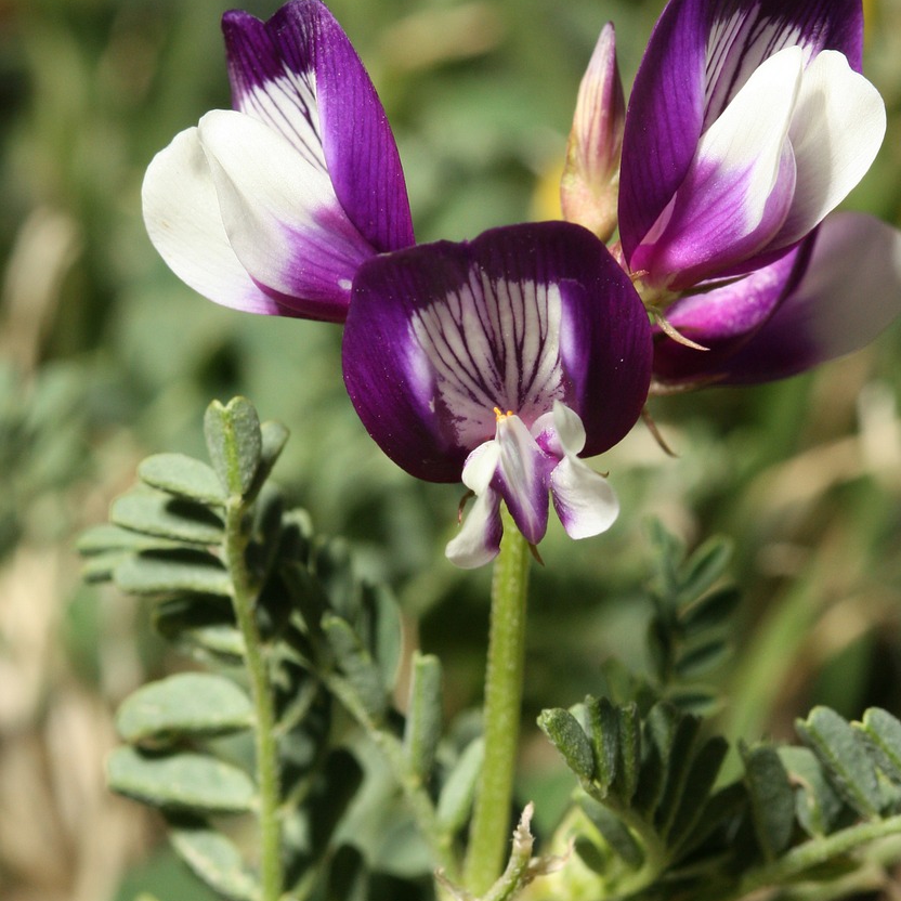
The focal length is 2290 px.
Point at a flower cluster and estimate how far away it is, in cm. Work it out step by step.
Location: (553, 288)
Opposite edges: (182, 277), (858, 178)
Apparent size = sqrt((858 - 182)**2 + (277 - 178)**2) = 683 px
Actual size ~ 2.5 cm
Distance = focal length * actual size / apparent size = 2290 * 2.5 / 683 = 8.4 cm
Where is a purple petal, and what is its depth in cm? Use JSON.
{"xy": [721, 61], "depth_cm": 8.6}
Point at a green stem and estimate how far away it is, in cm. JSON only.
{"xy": [262, 726], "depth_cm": 9.5}
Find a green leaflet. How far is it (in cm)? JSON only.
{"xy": [181, 782], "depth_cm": 10.0}
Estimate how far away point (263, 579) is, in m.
0.09
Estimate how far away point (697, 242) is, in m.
0.09
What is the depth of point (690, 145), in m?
0.09
